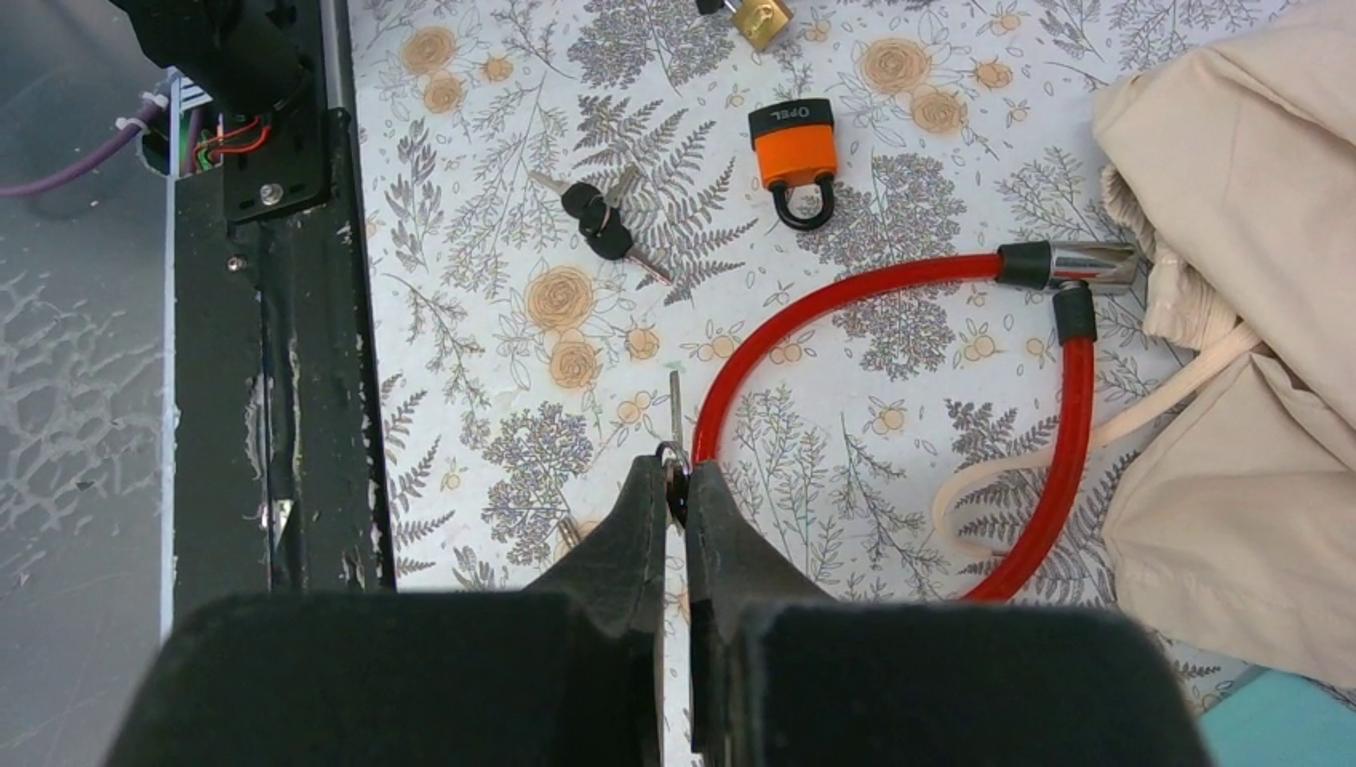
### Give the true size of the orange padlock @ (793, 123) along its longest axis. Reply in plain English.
It measures roughly 2.8 inches.

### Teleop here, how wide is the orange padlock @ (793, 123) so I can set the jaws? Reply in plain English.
Just about 1.6 inches.

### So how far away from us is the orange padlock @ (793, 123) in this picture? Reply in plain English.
Depth: 14.7 inches.

